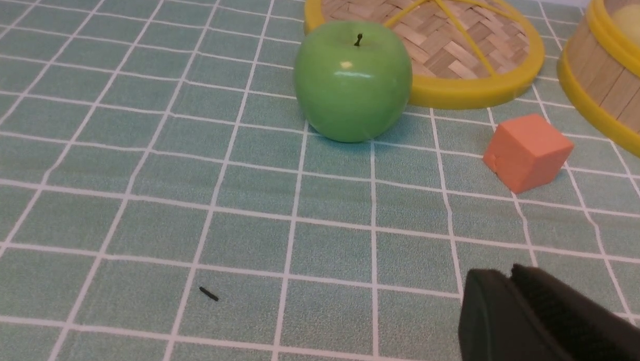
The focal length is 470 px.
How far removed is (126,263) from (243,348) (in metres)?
0.076

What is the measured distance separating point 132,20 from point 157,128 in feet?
0.467

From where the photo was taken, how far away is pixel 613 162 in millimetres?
350

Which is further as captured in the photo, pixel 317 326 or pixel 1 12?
pixel 1 12

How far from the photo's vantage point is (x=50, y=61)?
0.353m

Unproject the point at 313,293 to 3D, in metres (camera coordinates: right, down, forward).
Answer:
(-0.003, 0.059, 0.245)

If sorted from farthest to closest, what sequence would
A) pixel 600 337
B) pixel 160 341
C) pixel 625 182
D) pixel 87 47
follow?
pixel 87 47, pixel 625 182, pixel 160 341, pixel 600 337

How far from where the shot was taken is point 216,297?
23.7 centimetres

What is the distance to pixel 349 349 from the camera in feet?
0.744

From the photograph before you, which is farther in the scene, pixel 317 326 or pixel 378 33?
pixel 378 33

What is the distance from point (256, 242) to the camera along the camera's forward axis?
262 millimetres

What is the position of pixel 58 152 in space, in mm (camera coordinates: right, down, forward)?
(-160, -17, 291)

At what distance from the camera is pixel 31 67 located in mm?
345

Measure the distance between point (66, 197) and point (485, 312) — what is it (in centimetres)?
24.6

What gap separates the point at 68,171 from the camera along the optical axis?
28.2 cm

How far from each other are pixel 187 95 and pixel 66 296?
167 millimetres

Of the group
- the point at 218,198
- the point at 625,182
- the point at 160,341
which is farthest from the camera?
the point at 625,182

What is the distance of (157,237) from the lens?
0.257 m

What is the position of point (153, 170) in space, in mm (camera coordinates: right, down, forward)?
(-102, -6, 291)

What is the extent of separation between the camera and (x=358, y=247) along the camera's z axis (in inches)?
10.58

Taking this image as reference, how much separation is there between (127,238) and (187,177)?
0.053m

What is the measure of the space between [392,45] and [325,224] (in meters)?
0.120

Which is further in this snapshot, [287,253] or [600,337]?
[287,253]
